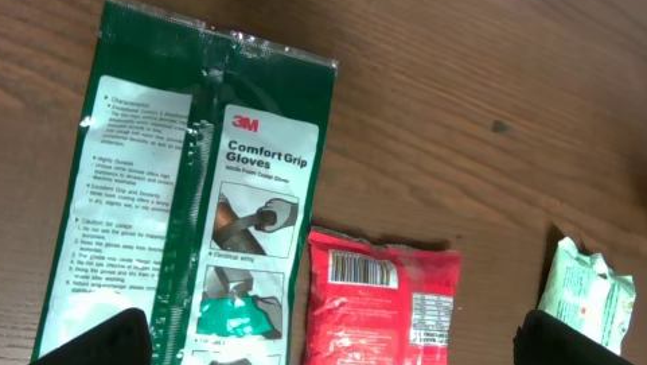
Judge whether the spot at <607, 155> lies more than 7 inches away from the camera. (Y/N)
Y

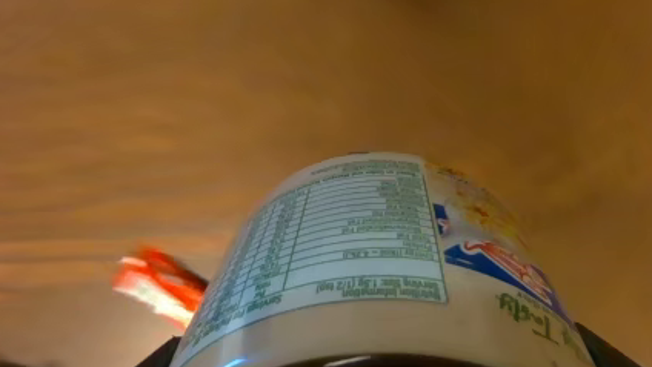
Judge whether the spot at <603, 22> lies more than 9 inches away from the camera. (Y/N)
Y

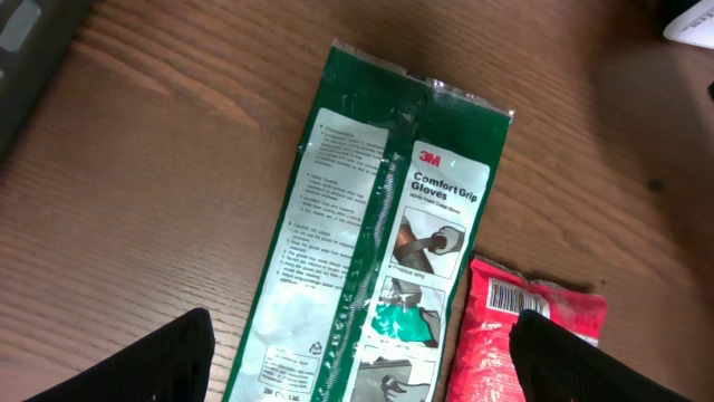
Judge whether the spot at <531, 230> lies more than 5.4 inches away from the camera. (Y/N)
Y

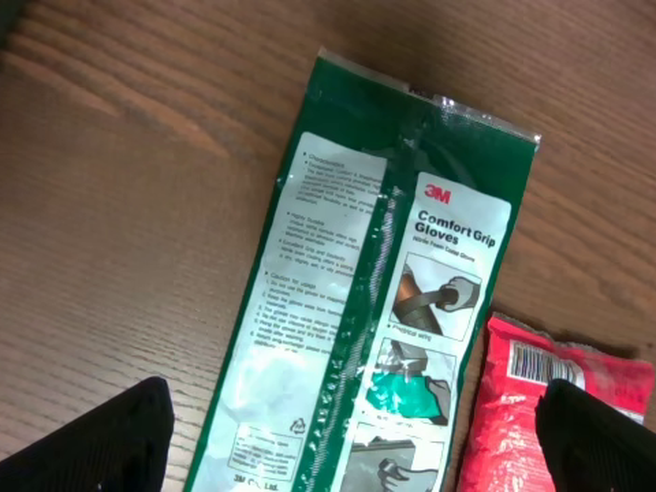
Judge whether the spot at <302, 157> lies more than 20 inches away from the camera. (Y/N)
N

